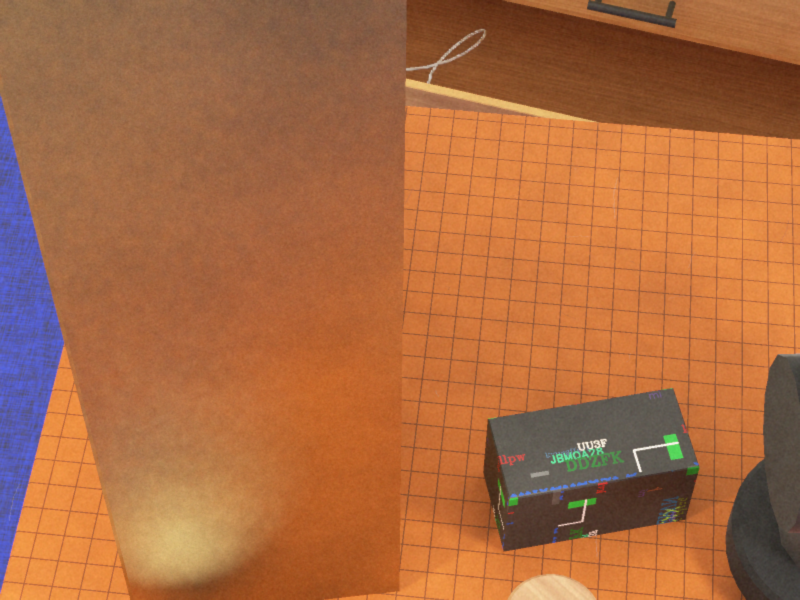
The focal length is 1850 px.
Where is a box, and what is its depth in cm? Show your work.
Pixel: (589, 469)
Edge pixels: (487, 486), (693, 450)
Size in the image = sqrt((693 - 487)**2 + (486 - 450)**2) = 209 px
Real size ~ 14.2 cm
Distance = focal length * real size / size in the image = 1850 * 14.2 / 209 = 125.7 cm
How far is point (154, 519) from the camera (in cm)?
111.8
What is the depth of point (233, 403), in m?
1.023
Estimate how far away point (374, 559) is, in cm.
119.8
